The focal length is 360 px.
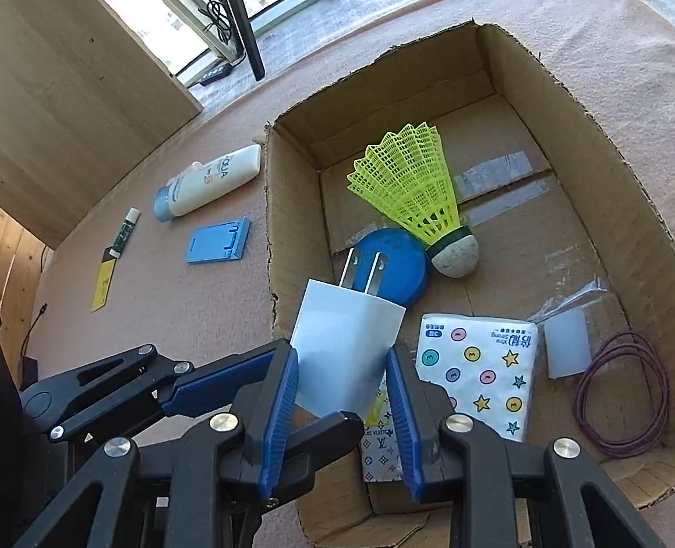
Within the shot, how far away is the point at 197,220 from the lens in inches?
13.83

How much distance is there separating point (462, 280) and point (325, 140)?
14.3cm

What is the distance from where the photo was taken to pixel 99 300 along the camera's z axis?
1.374ft

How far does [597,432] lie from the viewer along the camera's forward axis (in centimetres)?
12.5

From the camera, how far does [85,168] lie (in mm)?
510

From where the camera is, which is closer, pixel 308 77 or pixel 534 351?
pixel 534 351

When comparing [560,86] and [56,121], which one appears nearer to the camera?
[560,86]

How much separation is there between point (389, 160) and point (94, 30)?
0.484m

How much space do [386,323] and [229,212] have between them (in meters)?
0.249

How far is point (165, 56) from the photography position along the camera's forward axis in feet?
1.702

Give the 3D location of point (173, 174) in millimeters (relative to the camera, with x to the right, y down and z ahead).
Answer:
(-215, -128, 424)

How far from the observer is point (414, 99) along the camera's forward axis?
0.742 feet

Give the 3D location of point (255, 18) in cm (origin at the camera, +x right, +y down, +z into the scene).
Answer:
(-14.2, -43.3, 48.7)

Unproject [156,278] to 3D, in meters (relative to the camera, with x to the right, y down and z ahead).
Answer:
(-0.195, 0.006, 0.353)

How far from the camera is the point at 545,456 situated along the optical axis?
66mm

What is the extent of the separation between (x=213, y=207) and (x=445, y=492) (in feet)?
1.103

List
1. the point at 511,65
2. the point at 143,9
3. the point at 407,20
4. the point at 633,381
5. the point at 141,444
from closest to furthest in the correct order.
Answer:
the point at 633,381 → the point at 511,65 → the point at 141,444 → the point at 407,20 → the point at 143,9

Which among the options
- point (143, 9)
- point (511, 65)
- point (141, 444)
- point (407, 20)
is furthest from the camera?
point (143, 9)

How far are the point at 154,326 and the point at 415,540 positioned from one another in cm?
30.8

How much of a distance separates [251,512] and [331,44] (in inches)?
17.04

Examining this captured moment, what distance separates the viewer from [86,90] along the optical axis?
0.397 m

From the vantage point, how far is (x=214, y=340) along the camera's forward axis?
0.277 meters

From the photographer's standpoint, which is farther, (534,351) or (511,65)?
(511,65)
